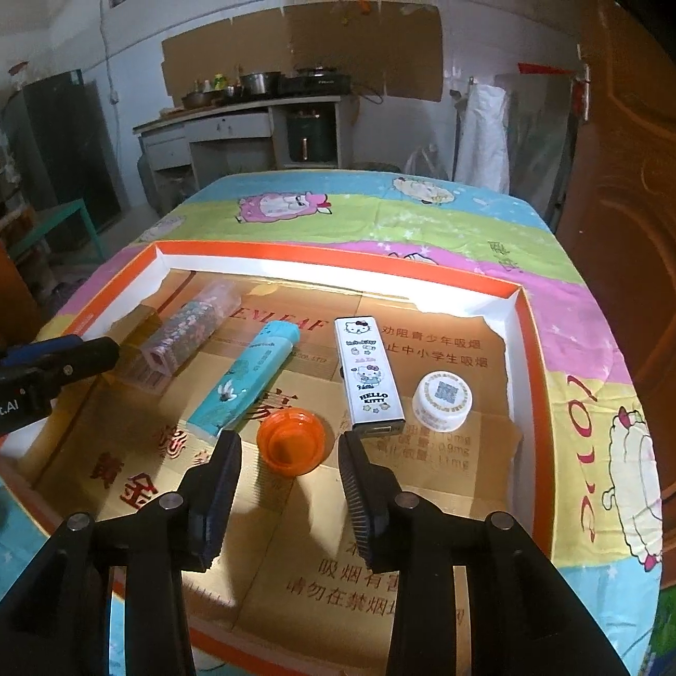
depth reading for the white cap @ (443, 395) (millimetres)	142
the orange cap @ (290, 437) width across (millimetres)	31
